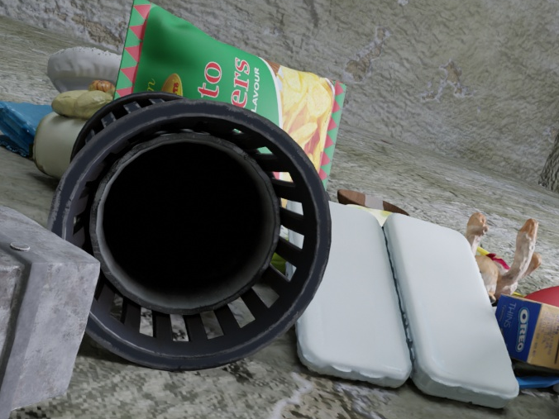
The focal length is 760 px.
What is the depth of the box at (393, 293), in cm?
63.2
